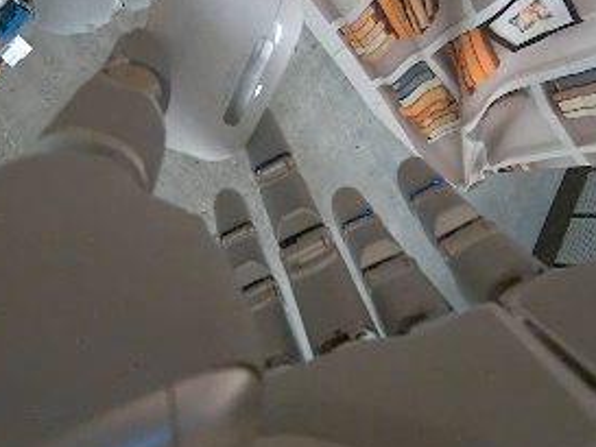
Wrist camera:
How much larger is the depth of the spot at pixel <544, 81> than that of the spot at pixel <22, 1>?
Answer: 46.4 cm
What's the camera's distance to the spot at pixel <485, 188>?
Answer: 151.9 cm
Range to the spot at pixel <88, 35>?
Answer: 78.3 cm
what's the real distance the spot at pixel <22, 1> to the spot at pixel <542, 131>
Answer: 81.1 cm
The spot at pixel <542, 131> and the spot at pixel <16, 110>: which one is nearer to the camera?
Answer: The spot at pixel <16, 110>
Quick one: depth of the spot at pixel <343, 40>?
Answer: 96.3 cm
